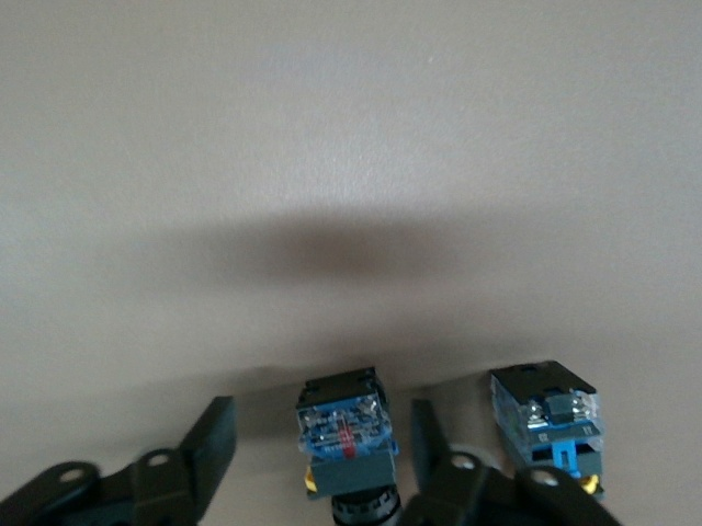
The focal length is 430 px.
Input: Please report the distance between the lens and the blue-based button @ (343,431). (in centimeters) Tell me briefly.
Output: Depth: 16.2 centimetres.
Input: Find the depth of point (59,340). (in centimeters) Tell me briefly.
Output: 19.1 centimetres.
Input: Distance of the blue-based button @ (343,431) relative to point (111,141) (centimeters)? Tell me briefly.
Output: 15.4 centimetres
Input: What's the as-the-crow-flies distance from point (59,340) to point (457,176) (centimeters)? Tell me briefly.
Output: ~19.2 centimetres
Input: How far do you reckon point (145,327) is from point (249,235) (centimeters)? Tell me briefly.
Output: Somewhere around 6.4 centimetres.
Input: Distance of point (457,176) from the lens (centimeters)? Answer in a sentence.
Output: Point (457,176) sits about 17.9 centimetres away.
Input: Estimate the distance that separates point (240,310) and point (109,209). (in centimeters) Answer in a sentence.
Output: My estimate is 7.2 centimetres.
